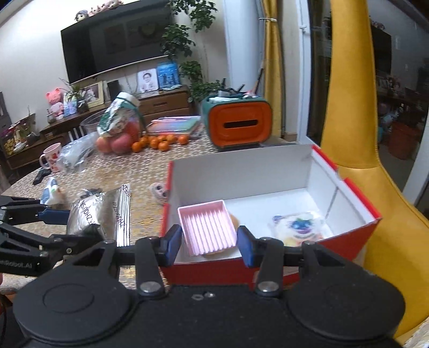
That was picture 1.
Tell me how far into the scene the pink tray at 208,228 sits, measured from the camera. It's 5.8 inches away.
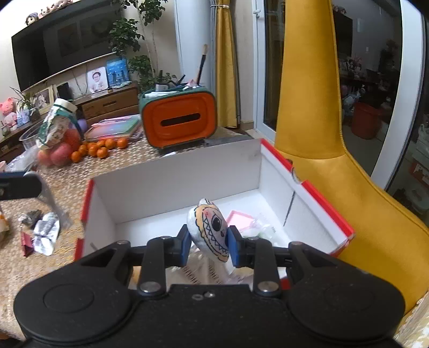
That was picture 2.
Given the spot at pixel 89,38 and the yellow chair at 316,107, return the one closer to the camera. The yellow chair at 316,107 is closest.
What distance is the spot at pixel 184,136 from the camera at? Estimated at 19.5 inches.
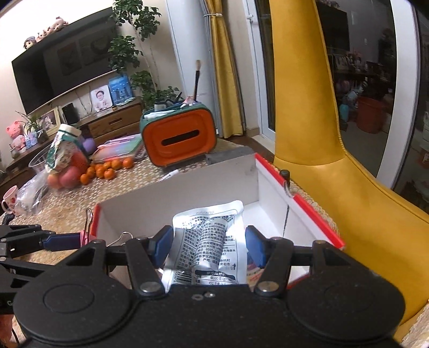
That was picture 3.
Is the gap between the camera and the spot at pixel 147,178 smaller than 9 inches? no
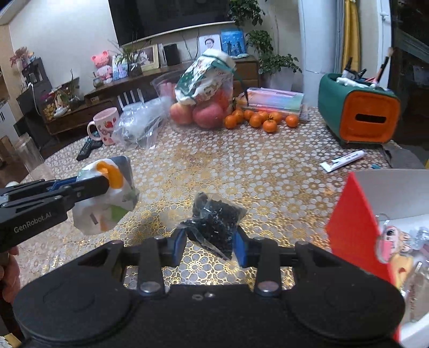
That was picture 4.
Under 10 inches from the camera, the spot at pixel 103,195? yes
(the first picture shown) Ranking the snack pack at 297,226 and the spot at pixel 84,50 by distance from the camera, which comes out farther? The spot at pixel 84,50, by depth.
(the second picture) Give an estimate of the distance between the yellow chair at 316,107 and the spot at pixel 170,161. They're about 12.7 inches apart.
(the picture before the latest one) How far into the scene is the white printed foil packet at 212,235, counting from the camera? That's 5.4 inches.
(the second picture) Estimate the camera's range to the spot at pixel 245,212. Estimated at 13.0 inches.
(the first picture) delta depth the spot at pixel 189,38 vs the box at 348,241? Depth difference is 50.9 inches.
